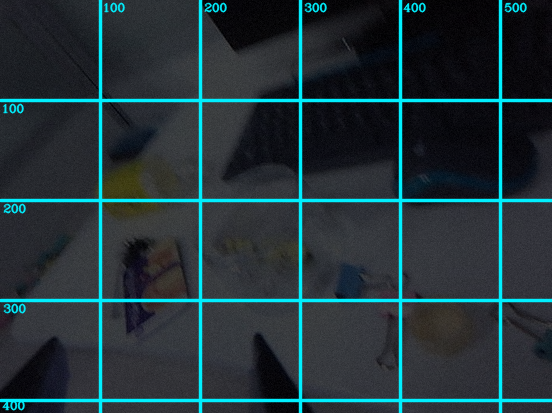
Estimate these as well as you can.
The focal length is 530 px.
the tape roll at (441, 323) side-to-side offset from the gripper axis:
right: 14.0 centimetres
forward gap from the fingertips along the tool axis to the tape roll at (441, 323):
15.0 centimetres
